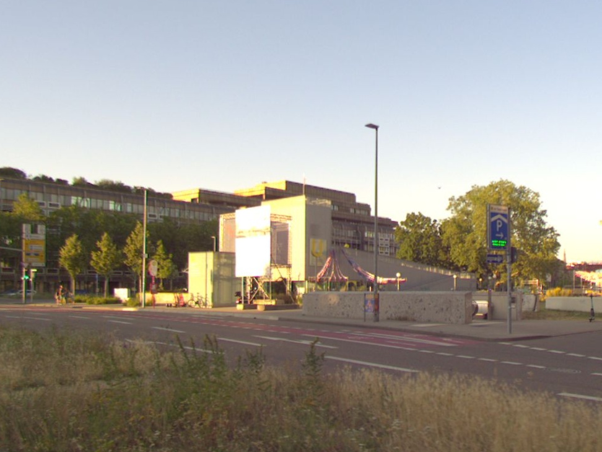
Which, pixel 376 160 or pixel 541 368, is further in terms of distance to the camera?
pixel 376 160

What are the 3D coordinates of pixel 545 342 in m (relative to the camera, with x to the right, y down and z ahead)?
(7.30, 3.35, 17.47)

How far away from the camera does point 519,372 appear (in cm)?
1083

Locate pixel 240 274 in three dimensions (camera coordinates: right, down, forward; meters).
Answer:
(-4.07, 3.34, 44.75)

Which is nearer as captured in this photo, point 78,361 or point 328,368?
point 78,361

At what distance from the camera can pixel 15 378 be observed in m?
8.69

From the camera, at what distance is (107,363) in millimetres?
10377

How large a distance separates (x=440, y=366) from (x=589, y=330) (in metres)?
13.2

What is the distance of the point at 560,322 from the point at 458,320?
4.69 meters

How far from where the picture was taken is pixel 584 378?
10158 millimetres

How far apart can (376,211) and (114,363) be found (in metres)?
19.0

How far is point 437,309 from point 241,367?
62.0ft

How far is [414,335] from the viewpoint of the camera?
67.5 ft

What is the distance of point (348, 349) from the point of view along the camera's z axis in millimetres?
15470

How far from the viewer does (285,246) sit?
6440 centimetres

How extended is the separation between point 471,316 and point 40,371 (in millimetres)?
21533

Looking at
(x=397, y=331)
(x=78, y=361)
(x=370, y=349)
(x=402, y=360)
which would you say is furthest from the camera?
(x=397, y=331)

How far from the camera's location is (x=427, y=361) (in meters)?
12.7

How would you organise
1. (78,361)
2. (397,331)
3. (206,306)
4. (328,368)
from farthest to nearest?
(206,306)
(397,331)
(328,368)
(78,361)

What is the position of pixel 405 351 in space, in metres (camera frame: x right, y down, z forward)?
(2.63, 3.02, 15.09)

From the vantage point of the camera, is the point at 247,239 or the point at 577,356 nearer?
the point at 577,356

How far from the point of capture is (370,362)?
40.3 ft

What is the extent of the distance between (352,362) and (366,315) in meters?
20.1
